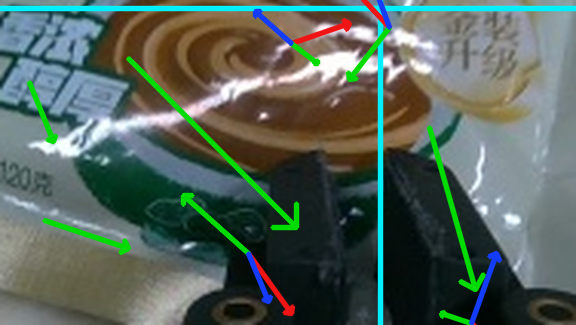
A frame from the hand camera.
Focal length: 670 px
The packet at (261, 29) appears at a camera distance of 11.9cm.
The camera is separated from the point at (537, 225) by 11.8cm.
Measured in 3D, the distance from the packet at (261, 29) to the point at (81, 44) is 3.3cm.
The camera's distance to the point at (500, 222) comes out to 11.2cm.
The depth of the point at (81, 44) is 12.1cm.
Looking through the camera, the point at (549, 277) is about 11.8cm away.
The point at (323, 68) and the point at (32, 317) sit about 6.7cm from each other.
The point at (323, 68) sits 11.7cm from the camera.
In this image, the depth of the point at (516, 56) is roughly 12.1cm.
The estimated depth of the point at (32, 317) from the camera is 11.7cm.
